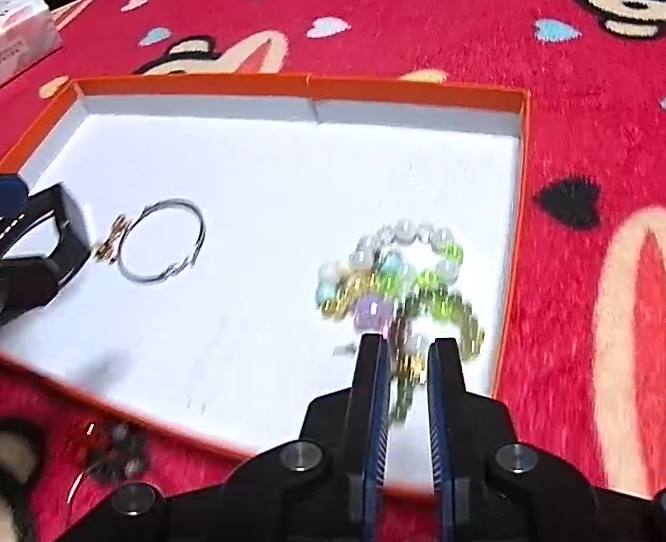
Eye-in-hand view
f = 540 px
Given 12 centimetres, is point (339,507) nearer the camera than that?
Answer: yes
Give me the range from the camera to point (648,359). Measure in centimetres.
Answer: 17.9
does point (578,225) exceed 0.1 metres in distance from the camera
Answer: yes
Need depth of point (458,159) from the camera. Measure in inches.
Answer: 10.2
